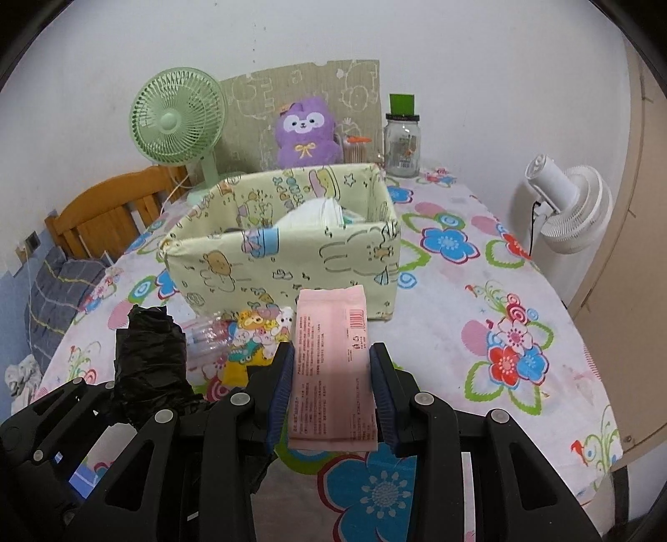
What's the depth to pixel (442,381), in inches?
7 in
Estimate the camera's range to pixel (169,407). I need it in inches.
3 in
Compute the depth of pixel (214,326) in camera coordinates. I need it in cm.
21 cm
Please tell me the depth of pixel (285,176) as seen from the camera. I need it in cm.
28 cm
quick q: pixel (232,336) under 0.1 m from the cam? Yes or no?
No
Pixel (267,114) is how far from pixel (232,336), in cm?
57 cm
